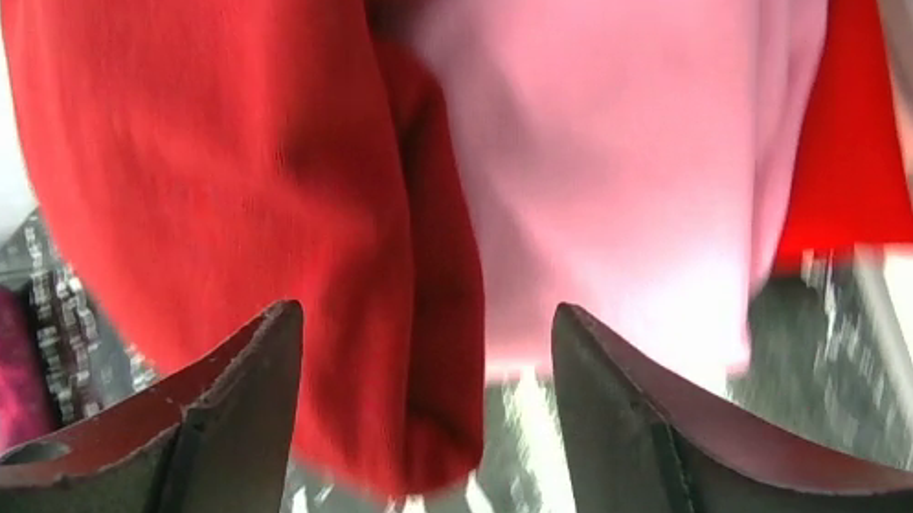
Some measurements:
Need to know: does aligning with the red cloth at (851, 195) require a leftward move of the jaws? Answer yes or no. No
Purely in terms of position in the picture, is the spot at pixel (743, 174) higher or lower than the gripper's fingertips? Higher
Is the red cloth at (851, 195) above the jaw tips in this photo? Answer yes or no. Yes
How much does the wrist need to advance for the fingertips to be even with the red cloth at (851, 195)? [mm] 45 mm
